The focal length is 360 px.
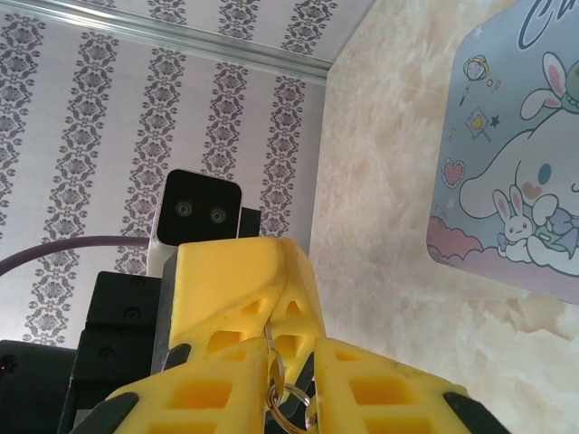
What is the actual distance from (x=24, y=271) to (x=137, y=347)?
2.194ft

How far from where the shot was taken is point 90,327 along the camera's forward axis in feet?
0.46

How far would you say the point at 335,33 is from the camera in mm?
697

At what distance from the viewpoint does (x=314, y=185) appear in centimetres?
79.7

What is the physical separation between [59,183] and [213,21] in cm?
43.9

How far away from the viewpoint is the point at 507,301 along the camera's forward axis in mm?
237

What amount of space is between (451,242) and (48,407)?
0.724ft

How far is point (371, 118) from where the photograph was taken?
50.3cm

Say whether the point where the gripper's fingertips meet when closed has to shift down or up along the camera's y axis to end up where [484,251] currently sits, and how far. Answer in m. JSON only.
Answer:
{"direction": "up", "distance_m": 0.021}

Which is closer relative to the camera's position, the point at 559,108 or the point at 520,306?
the point at 559,108

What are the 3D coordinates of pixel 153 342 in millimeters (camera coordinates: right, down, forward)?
(-57, 51, 147)

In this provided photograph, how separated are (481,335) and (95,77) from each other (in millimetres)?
792

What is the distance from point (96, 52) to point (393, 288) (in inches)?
28.78

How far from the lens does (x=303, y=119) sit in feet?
2.63

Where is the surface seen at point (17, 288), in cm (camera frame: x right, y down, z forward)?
(-50.2, 12.6, 64.9)

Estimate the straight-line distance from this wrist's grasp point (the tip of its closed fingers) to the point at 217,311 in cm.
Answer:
2.3

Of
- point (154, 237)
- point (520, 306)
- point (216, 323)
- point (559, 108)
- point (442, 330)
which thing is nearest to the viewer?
point (216, 323)

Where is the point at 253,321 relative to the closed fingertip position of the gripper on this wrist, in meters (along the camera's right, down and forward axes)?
(-0.011, -0.007, 0.007)

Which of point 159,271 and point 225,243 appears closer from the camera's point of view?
point 225,243

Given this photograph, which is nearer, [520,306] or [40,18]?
[520,306]

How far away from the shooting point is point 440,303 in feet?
1.00

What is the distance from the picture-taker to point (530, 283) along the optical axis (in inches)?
5.46

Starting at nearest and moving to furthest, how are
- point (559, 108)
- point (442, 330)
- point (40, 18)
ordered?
point (559, 108) → point (442, 330) → point (40, 18)

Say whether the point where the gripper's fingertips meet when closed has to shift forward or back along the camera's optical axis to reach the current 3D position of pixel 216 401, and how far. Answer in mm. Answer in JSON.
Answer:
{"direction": "back", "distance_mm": 21}

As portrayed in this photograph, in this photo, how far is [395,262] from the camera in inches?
15.22

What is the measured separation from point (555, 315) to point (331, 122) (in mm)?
547

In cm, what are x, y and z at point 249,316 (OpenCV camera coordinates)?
(-1.1, 2.7, 9.9)
